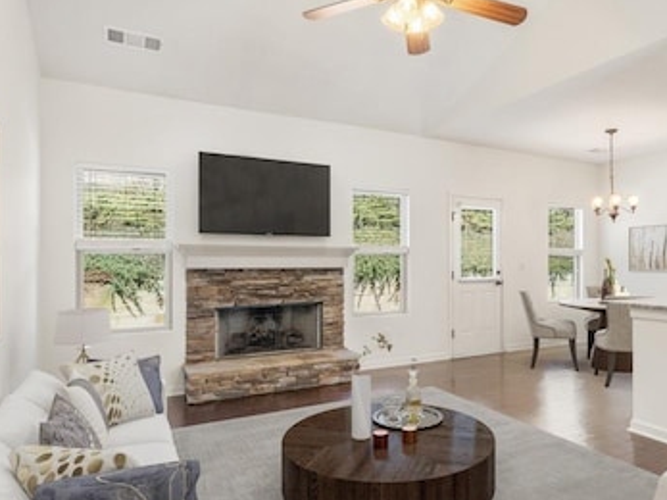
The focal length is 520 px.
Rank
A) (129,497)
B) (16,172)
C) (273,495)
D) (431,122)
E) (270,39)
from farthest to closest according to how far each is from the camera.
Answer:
(431,122)
(270,39)
(16,172)
(273,495)
(129,497)

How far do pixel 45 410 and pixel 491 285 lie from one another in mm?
5484

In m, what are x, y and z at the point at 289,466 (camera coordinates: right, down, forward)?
(-0.20, 1.16, 2.93)

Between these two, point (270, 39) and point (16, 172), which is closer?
point (16, 172)

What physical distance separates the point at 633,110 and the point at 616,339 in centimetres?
245

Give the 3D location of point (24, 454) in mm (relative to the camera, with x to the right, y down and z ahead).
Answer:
(-956, 660, 1930)

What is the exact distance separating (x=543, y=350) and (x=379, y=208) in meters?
3.13

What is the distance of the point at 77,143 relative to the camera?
213 inches

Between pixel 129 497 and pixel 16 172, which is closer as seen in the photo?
pixel 129 497

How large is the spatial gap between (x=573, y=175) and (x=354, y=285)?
13.3 ft

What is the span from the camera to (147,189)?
5671 millimetres

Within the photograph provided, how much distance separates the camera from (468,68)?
17.5 feet

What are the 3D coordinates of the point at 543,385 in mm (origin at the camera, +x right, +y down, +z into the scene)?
(2238, 1444, 5230)

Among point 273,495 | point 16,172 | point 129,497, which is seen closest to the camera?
point 129,497

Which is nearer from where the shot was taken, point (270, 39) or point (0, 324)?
point (0, 324)

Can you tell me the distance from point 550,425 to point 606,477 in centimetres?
100

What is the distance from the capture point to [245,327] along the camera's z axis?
19.7ft

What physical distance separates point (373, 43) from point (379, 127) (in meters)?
1.34

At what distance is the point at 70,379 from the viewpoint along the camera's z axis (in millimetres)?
3519

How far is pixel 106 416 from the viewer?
3.50m

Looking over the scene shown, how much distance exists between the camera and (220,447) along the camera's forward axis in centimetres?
402

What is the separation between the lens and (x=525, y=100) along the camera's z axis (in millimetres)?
4936

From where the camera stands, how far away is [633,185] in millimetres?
7336
